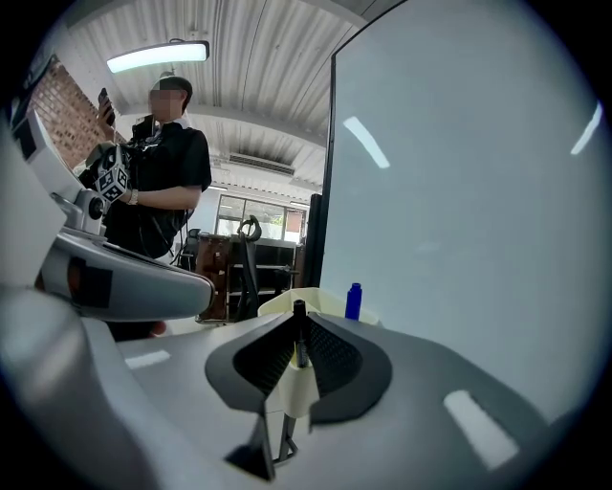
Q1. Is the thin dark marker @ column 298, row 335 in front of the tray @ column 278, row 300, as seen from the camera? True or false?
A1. True.

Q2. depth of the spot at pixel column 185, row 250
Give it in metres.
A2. 2.103 metres.

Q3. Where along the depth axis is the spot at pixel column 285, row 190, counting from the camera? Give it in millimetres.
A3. 4105 millimetres.

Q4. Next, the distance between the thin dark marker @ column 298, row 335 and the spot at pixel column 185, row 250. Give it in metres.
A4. 2.901 metres.

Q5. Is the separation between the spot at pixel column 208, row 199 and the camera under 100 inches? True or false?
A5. False.

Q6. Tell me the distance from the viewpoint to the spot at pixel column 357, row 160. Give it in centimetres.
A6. 19.6 centimetres.

